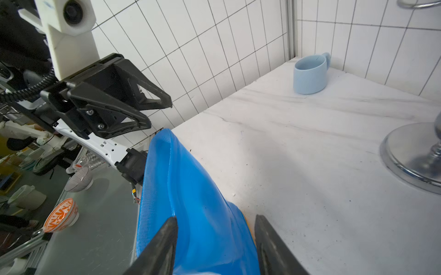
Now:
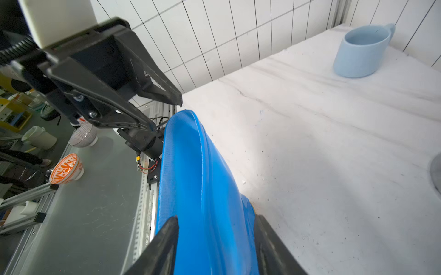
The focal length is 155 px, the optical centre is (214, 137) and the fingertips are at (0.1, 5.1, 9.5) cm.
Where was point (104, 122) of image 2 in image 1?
[110, 131]
